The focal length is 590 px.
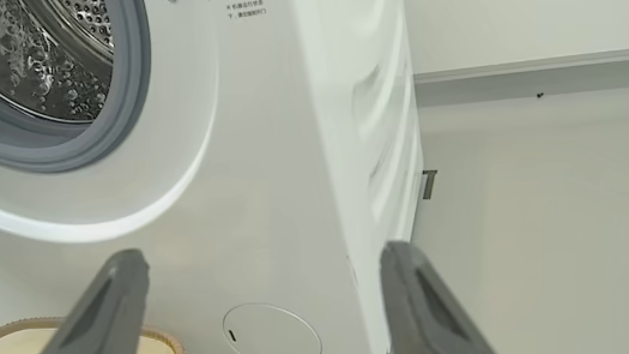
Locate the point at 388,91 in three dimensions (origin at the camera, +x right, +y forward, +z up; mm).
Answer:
(83, 691, 97)

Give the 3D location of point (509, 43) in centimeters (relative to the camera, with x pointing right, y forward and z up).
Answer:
(33.3, 105.6, 22.8)

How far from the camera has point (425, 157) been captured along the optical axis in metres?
1.035

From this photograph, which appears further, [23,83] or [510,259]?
[510,259]

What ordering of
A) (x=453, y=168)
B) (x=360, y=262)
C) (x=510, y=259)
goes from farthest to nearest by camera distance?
1. (x=453, y=168)
2. (x=510, y=259)
3. (x=360, y=262)

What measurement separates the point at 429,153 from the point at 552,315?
407 mm

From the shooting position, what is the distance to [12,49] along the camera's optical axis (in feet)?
2.098

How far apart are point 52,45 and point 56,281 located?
27.2cm

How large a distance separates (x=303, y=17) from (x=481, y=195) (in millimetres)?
566

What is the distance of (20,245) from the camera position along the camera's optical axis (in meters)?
0.649

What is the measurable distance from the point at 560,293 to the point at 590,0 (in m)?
0.527

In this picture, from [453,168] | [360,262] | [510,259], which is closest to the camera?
[360,262]

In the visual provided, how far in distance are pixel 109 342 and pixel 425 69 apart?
1064mm

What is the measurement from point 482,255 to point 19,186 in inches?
22.58

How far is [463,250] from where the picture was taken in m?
0.817

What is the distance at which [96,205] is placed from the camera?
0.606 meters

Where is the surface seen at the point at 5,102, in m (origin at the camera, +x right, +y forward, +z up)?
(-0.330, 0.614, 0.080)

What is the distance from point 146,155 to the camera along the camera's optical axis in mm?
550

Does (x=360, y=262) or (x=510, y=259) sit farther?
(x=510, y=259)

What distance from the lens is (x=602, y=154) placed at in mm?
934

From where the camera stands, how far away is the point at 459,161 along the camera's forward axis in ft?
3.280

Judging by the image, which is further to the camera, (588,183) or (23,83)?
(588,183)

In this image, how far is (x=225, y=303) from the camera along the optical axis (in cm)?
61.6
